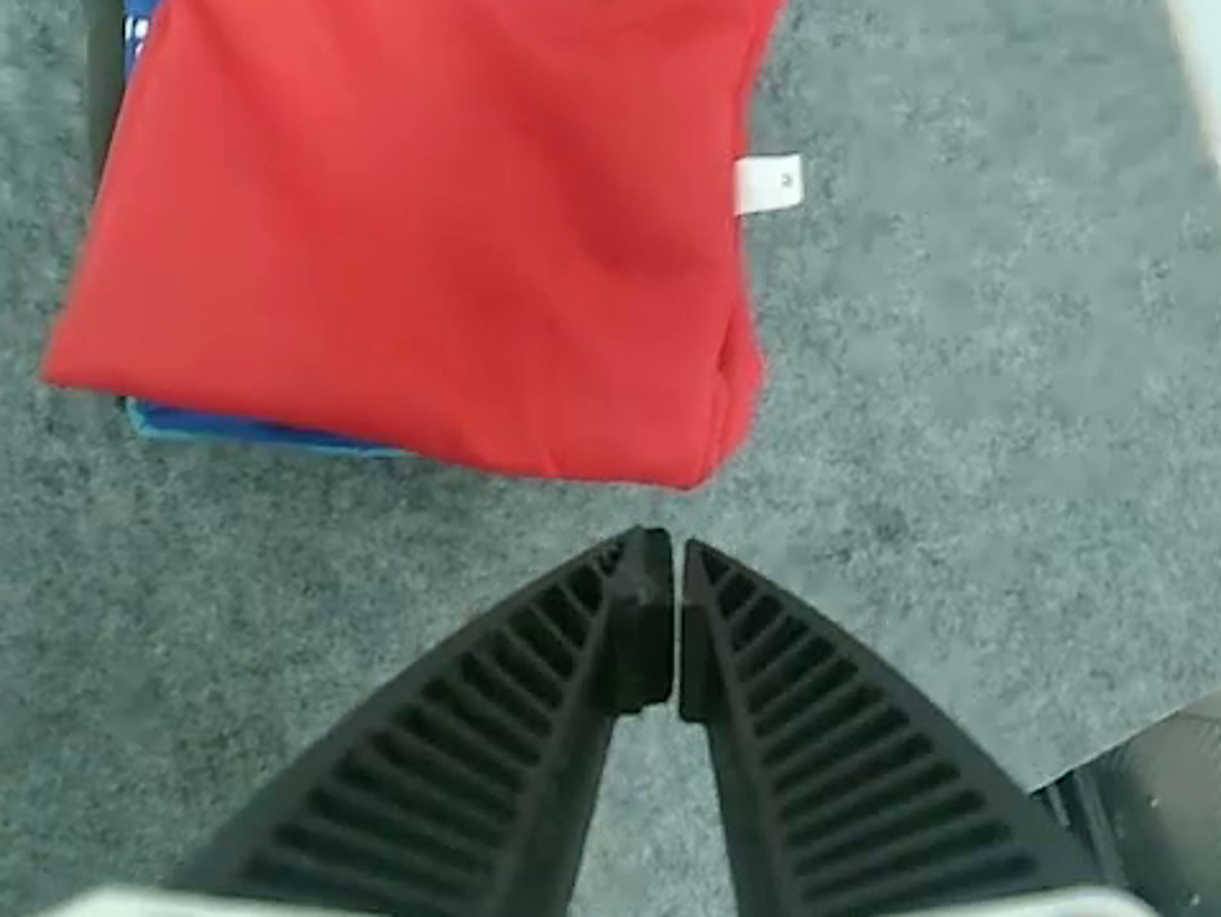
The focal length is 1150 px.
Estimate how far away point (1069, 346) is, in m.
0.428
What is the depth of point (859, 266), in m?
0.389
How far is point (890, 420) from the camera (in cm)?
38.8
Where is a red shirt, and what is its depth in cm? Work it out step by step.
Pixel: (420, 121)
Edge pixels: (127, 62), (742, 142)
Apparent size = √((742 − 127)² + (142 − 62)²) = 620 px
Actual size ≈ 13.9 cm
Distance from the camera = focal length × actual size ÷ apparent size = 1150 × 13.9 ÷ 620 = 25.8 cm
